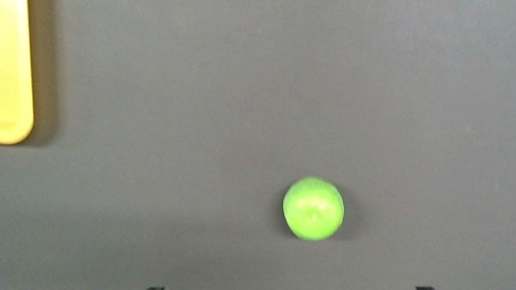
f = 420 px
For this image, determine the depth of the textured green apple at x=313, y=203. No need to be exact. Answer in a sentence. Relative to the camera, the textured green apple at x=313, y=203 sits at a depth of 48 cm.
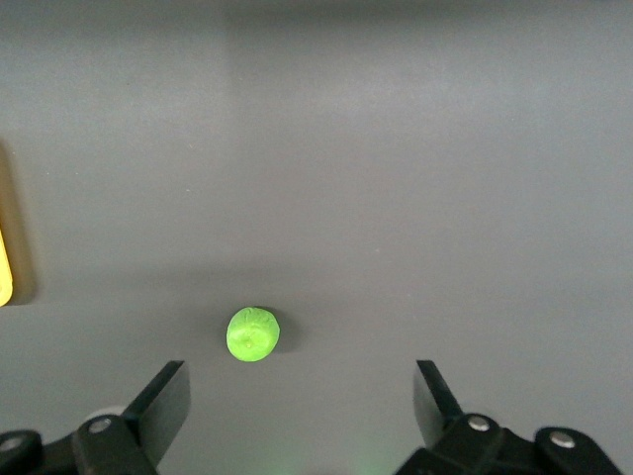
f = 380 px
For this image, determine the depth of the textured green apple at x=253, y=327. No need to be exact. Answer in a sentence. Relative to the camera, the textured green apple at x=253, y=327 sits at a depth of 54 cm.
